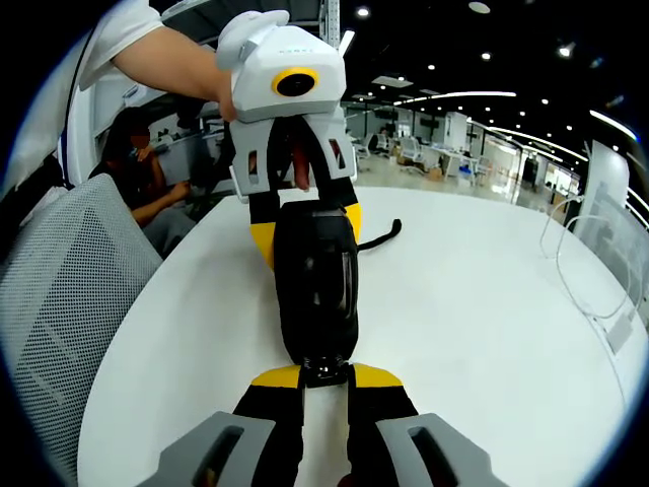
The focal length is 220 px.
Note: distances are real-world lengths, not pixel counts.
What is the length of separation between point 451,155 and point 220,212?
176.23 inches

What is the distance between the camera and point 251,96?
0.324 ft

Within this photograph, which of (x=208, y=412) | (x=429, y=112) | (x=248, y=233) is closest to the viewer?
(x=208, y=412)

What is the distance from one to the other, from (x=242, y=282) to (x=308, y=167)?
0.427ft

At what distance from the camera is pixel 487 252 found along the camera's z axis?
246 millimetres

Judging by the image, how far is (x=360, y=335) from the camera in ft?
0.51

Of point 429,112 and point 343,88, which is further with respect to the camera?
point 429,112

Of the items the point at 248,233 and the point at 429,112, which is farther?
the point at 429,112

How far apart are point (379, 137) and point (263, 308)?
212.80 inches

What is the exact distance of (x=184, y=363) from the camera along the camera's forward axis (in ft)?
0.40

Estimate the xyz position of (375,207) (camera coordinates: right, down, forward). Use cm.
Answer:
(8.5, -9.0, 37.1)

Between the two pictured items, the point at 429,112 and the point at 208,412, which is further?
the point at 429,112

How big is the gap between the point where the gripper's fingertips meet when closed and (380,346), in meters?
0.04

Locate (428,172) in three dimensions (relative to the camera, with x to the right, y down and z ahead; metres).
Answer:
(1.950, -1.653, 3.622)

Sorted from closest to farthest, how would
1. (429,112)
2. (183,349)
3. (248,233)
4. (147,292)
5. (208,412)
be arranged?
(208,412) < (183,349) < (147,292) < (248,233) < (429,112)

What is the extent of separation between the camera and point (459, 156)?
341.2cm

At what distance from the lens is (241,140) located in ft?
0.45

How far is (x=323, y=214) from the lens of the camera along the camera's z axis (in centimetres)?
12.5

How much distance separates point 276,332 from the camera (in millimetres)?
158

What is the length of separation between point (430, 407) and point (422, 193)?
18.39 inches

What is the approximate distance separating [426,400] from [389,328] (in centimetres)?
6.6

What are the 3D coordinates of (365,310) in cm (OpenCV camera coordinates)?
(3.2, 4.5, 17.6)

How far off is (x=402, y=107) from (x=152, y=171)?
5622mm

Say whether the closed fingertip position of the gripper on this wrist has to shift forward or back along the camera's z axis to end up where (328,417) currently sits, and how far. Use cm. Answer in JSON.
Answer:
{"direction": "back", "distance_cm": 2.3}

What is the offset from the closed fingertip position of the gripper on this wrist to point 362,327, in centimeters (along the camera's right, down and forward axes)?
(2.3, -0.7, 3.6)

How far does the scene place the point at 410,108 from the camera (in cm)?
421.0

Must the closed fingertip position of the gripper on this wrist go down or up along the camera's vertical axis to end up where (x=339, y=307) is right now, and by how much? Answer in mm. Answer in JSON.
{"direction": "up", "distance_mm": 35}
